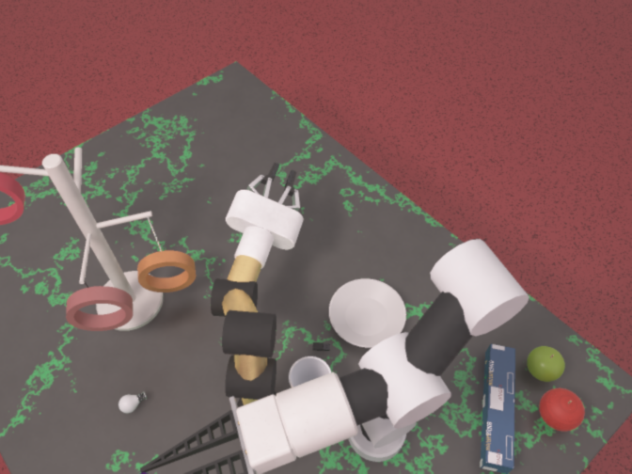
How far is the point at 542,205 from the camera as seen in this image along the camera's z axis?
2001 millimetres

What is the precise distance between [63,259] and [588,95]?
6.903 feet

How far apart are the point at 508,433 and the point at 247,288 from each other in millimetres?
482

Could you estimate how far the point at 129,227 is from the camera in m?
1.205

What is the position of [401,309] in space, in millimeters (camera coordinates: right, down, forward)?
(160, 138, 1070)

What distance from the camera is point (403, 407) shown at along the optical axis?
601 millimetres

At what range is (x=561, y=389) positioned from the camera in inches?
37.27

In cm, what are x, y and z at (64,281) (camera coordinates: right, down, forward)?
(-50.9, 9.0, 112.7)

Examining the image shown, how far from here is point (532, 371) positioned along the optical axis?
98.9 cm

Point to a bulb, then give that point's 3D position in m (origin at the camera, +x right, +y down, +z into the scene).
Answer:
[131, 402], at (-0.317, 0.283, 0.958)

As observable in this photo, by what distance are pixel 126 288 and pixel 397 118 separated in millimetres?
1502

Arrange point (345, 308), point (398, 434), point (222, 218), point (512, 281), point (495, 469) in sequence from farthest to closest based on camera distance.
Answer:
point (222, 218), point (345, 308), point (495, 469), point (398, 434), point (512, 281)

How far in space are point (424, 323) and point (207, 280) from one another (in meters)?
0.605

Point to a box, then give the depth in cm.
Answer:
(498,409), 94.3 cm

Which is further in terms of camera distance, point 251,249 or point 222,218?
point 222,218

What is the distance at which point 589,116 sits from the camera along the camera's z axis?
2258 millimetres

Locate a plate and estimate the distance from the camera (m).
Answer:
[367, 312], 1.084 m

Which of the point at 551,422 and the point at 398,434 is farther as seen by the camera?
the point at 551,422

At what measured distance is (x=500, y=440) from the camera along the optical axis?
914 millimetres

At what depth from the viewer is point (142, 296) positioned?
3.582 ft
